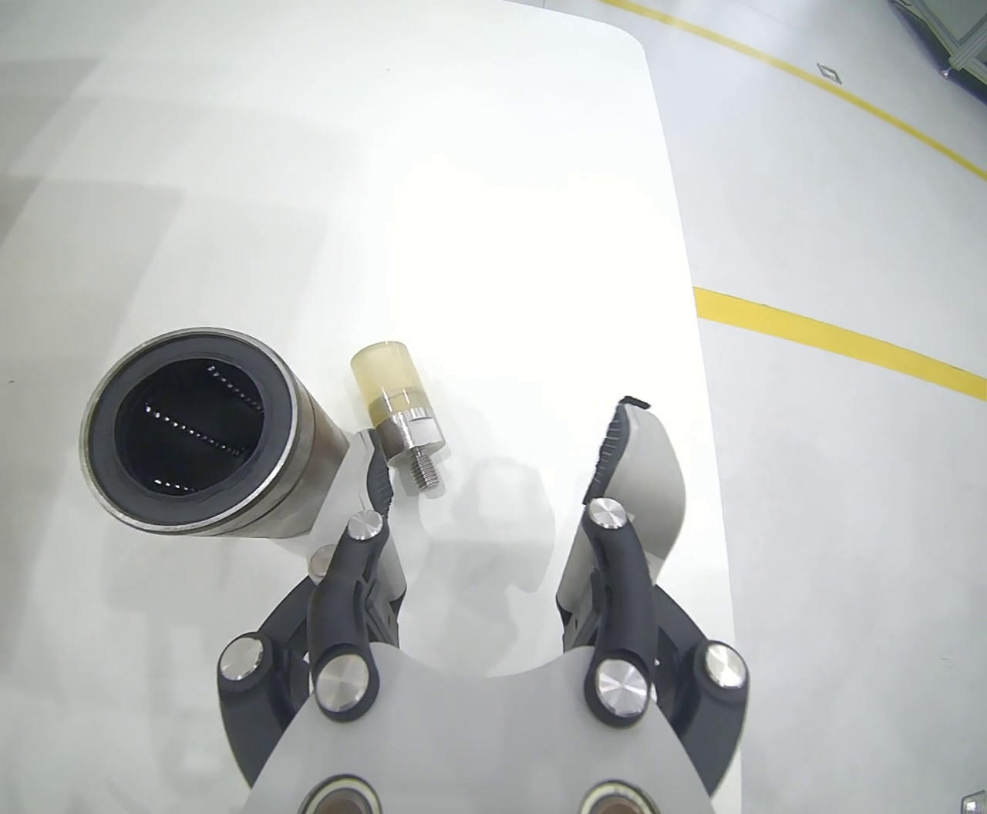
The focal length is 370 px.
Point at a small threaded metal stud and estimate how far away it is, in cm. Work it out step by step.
Pixel: (396, 408)
Endpoints: (373, 345), (432, 491)
Span in the image = √((432 − 373)² + (491 − 345)²) = 157 px
Real span ≈ 6.7 cm
Depth = focal length × real span / span in the image = 370 × 6.7 / 157 = 15.8 cm
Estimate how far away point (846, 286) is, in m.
1.175
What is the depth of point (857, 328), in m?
1.131
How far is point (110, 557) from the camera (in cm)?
13.5
